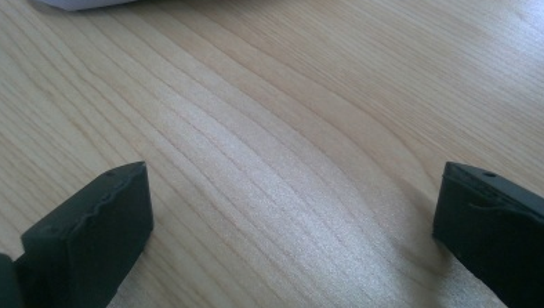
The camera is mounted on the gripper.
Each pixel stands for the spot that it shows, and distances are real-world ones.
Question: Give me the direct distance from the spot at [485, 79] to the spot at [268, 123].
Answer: 93 millimeters

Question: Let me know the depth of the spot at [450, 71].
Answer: 128 millimeters

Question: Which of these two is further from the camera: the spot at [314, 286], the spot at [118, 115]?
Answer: the spot at [118, 115]

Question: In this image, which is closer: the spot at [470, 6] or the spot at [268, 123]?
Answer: the spot at [268, 123]

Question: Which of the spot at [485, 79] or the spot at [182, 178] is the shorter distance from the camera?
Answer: the spot at [182, 178]

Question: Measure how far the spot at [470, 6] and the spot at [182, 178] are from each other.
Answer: 157 millimeters

